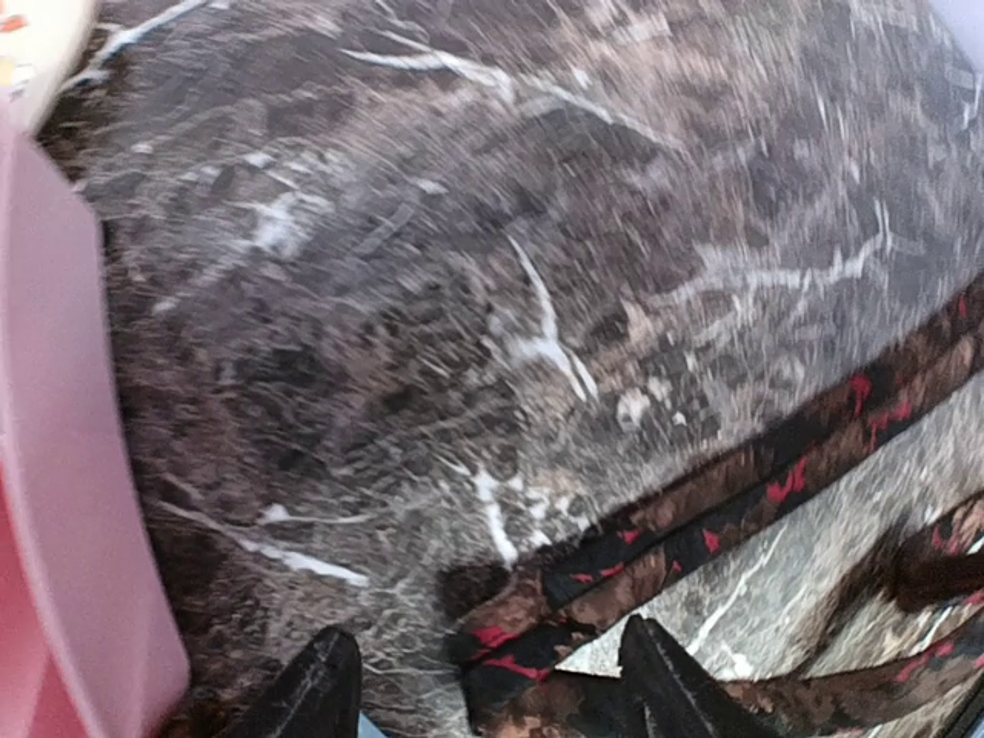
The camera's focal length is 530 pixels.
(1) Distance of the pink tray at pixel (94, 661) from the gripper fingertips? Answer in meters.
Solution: About 0.105 meters.
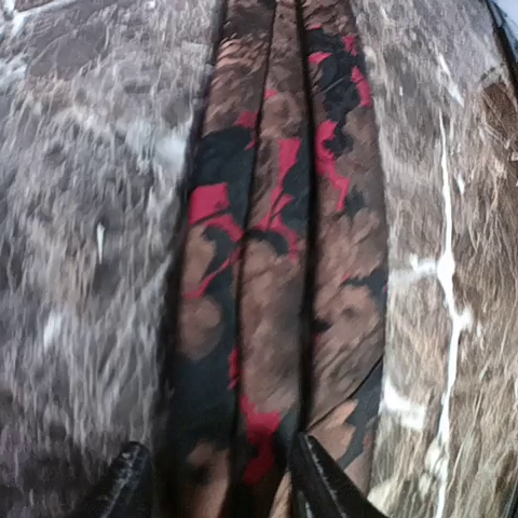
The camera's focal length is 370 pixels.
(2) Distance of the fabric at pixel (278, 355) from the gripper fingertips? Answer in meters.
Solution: About 0.034 meters.
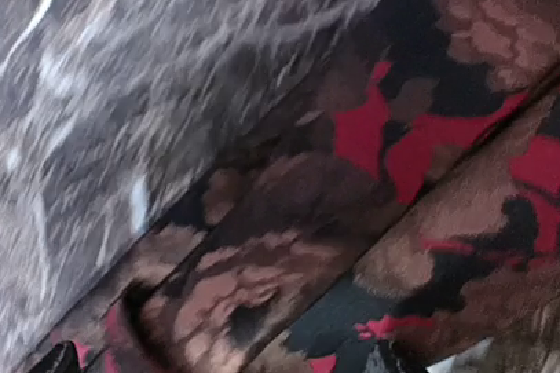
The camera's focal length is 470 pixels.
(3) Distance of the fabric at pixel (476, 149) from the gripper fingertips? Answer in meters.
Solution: About 0.069 meters.
